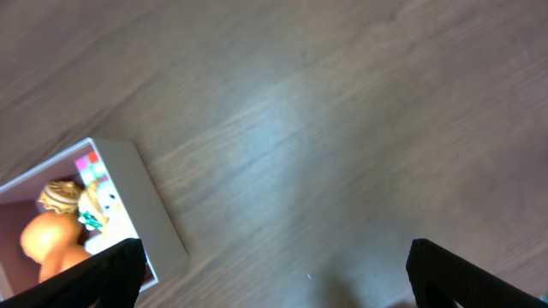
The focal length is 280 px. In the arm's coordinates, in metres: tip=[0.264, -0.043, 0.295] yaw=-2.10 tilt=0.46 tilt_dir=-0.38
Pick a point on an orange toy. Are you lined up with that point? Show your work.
Orange toy: at (52, 231)
Going straight down, the gripper lands at: (288, 182)
Error right in the picture ≈ -0.318 m
Error up in the picture ≈ -0.068 m
Picture right, in the arm's axes = (cos(yaw), sin(yaw)) = (cos(-2.10), sin(-2.10)) = (-0.505, -0.863)
Picture up, in the arm's axes = (-sin(yaw), cos(yaw)) = (0.863, -0.505)
Move = error right × picture right + error up × picture up = -0.318 × (-0.505, -0.863) + (-0.068) × (0.863, -0.505) = (0.102, 0.309) m
New position = tip + move = (0.264, -0.043) + (0.102, 0.309) = (0.366, 0.266) m
Length of the move = √(0.102² + 0.309²) = 0.325 m
Lined up (within 0.02 m)? 0.325 ≥ 0.02, so no
